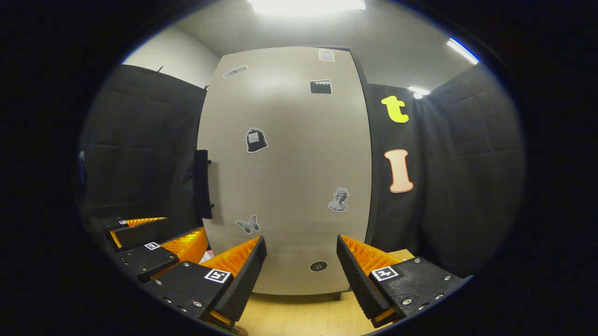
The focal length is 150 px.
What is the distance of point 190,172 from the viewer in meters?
0.838

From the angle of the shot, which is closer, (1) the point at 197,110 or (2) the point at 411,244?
(2) the point at 411,244

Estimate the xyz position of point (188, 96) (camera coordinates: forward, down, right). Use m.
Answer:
(0.727, -0.626, -0.822)

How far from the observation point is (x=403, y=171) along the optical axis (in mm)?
622

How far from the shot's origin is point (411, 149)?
2.015 ft

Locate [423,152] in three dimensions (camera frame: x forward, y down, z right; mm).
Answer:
(594, -115, 669)

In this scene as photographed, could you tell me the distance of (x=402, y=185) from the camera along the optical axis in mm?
621

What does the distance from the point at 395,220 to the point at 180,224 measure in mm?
1312

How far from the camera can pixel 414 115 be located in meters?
0.606

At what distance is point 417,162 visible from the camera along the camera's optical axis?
602 mm

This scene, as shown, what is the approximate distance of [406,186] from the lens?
616 millimetres

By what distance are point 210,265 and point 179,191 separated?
99.5 cm

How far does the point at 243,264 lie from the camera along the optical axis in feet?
0.288

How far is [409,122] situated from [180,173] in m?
1.457

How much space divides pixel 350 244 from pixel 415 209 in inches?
29.84

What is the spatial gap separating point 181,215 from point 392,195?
1.282 m

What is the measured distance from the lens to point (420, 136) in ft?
1.964

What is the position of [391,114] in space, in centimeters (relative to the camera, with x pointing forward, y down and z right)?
(64.3, -35.1, 49.7)

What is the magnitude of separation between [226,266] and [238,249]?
0.095ft

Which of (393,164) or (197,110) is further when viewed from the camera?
(197,110)

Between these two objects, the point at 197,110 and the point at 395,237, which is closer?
the point at 395,237
